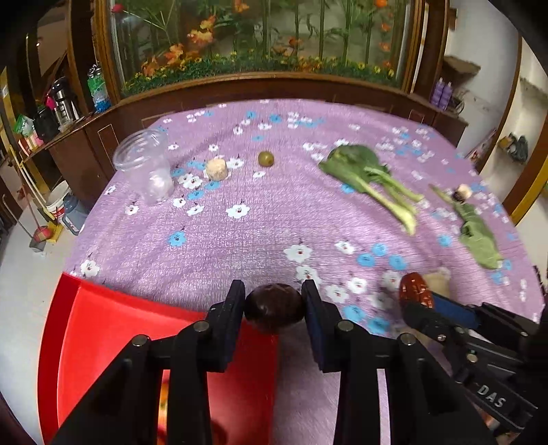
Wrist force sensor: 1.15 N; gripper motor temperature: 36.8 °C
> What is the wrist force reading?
1.15 N
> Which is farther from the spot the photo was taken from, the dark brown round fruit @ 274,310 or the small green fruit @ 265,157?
the small green fruit
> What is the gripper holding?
It is holding a dark, round, shiny object that looks like a fruit or vegetable.
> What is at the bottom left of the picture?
It is a red bin or tray.
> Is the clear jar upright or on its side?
on its side
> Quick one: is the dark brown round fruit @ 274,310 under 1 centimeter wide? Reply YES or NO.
NO
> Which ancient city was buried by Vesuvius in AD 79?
Pompeii
